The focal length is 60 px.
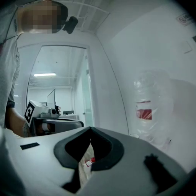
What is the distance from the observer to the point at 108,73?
2.933 ft

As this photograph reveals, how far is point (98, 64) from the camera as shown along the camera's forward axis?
0.935 m

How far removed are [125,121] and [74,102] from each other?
3897 millimetres

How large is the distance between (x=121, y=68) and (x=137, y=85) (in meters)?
0.445

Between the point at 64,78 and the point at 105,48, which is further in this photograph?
the point at 64,78

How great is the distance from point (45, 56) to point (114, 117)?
12.122ft

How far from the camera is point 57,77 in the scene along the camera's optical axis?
3.088 meters

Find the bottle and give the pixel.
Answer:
(149,107)

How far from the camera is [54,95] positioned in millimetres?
1178

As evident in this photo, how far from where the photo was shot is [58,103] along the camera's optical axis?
3611 millimetres

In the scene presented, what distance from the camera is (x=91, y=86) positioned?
0.820 metres

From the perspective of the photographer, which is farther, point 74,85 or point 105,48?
point 74,85

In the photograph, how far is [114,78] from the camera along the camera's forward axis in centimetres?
79.4

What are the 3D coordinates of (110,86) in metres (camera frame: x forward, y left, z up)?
(0.884, -0.188, 0.180)

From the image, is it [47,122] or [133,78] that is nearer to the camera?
[47,122]

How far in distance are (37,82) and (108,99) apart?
16.642 ft

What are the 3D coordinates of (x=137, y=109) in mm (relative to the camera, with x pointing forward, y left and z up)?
(340, -254, -74)

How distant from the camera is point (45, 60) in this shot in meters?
1.919
